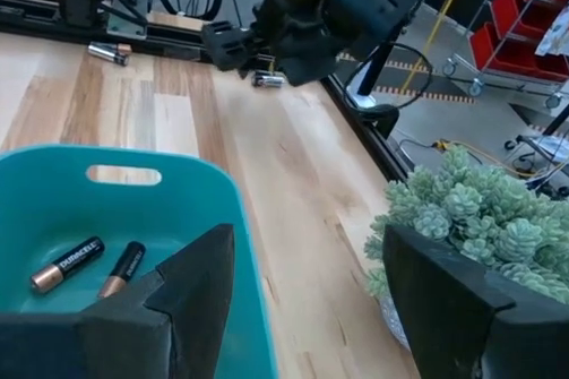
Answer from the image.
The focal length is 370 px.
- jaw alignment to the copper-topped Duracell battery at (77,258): left: 0.141 meters, down: 0.081 meters
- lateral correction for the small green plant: right
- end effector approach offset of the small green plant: 0.099 meters
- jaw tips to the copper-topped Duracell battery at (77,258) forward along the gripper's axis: 0.113 meters
